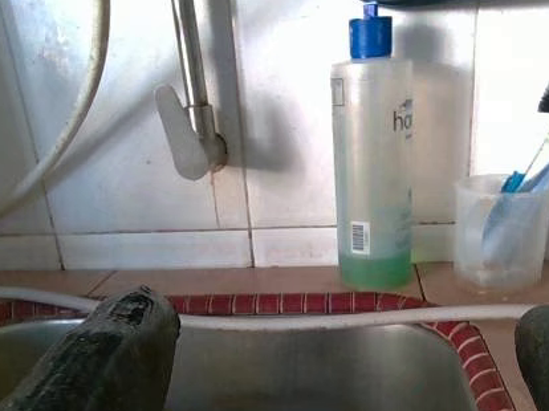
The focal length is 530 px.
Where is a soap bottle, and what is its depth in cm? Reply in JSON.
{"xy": [371, 85], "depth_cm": 37.5}
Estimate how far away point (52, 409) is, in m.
0.062
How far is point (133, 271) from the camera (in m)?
0.505
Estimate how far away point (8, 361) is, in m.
0.432
